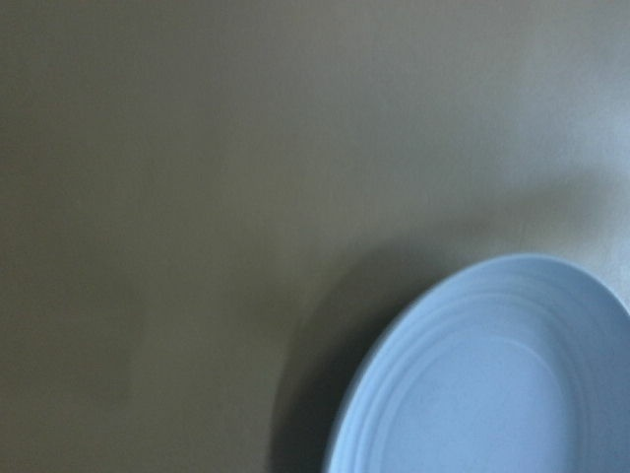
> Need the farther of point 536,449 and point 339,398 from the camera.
point 536,449
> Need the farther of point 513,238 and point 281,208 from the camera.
point 513,238
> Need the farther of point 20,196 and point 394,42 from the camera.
point 394,42
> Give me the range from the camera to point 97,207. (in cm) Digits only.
16.4
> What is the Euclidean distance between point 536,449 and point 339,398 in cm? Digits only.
12.6
